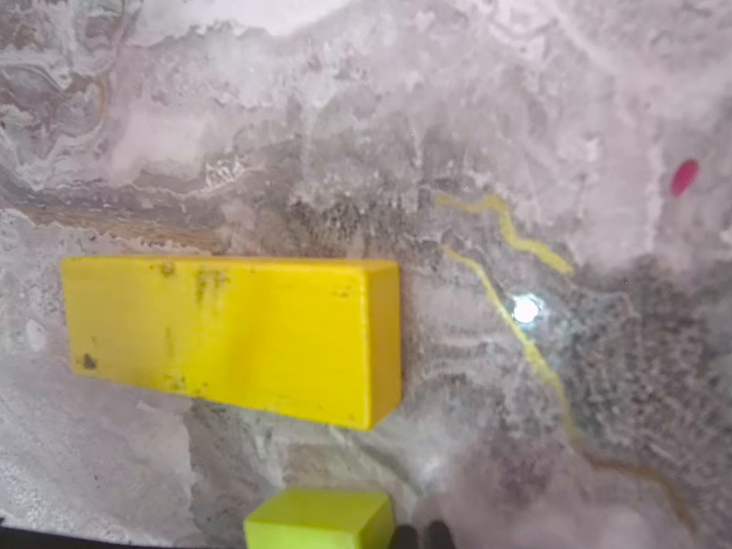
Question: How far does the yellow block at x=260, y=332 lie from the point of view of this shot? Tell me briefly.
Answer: Along the camera's viewing axis, the yellow block at x=260, y=332 is 9.1 cm out.

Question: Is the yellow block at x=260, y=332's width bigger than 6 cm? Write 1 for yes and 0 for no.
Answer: 0

